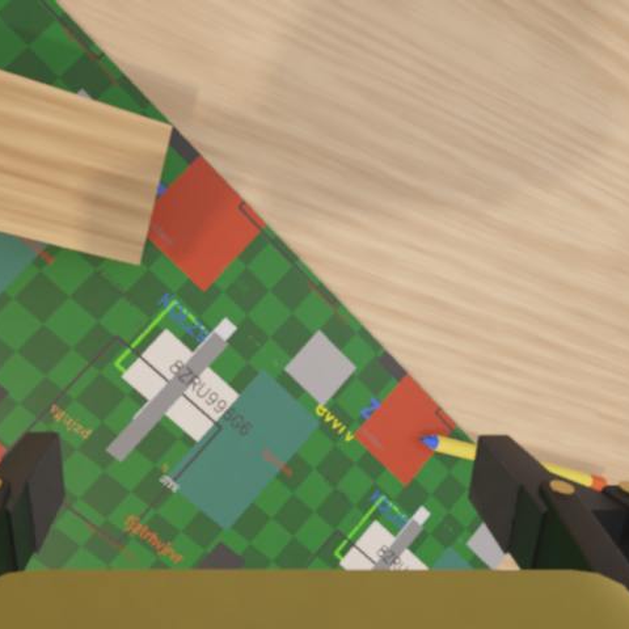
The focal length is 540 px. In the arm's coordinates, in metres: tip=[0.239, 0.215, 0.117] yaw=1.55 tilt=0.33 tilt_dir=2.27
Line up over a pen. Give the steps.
Pen: at (469, 450)
Where the gripper would land: (194, 377)
Gap right in the image: about 0.148 m
Gap up in the image: about -0.045 m
Image right, in the arm's axes = (cos(yaw), sin(yaw)) = (cos(1.55), sin(1.55)) = (0.021, 1.000)
Image up, in the arm's axes = (-sin(yaw), cos(yaw)) = (-1.000, 0.021)
Move = gap right * image right + gap up * image up = 0.148 * (0.021, 1.000) + (-0.045) * (-1.000, 0.021) = (0.048, 0.147) m
Target = tip + move = (0.239, 0.215) + (0.048, 0.147) = (0.287, 0.362) m
Distance to move = sqrt(0.048^2 + 0.147^2) = 0.155 m
Lined up already (within 0.02 m)? 0.155 >= 0.02, so no
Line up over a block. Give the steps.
Block: at (29, 159)
Where the gripper would land: (194, 377)
Gap right in the image: about -0.066 m
Gap up in the image: about 0.090 m
Image right, in the arm's axes = (cos(yaw), sin(yaw)) = (cos(1.55), sin(1.55)) = (0.021, 1.000)
Image up, in the arm's axes = (-sin(yaw), cos(yaw)) = (-1.000, 0.021)
Move = gap right * image right + gap up * image up = -0.066 * (0.021, 1.000) + 0.090 * (-1.000, 0.021) = (-0.091, -0.064) m
Target = tip + move = (0.239, 0.215) + (-0.091, -0.064) = (0.148, 0.151) m
Distance to move = sqrt((-0.091)^2 + (-0.064)^2) = 0.111 m
Lined up already (within 0.02 m)? 0.111 >= 0.02, so no
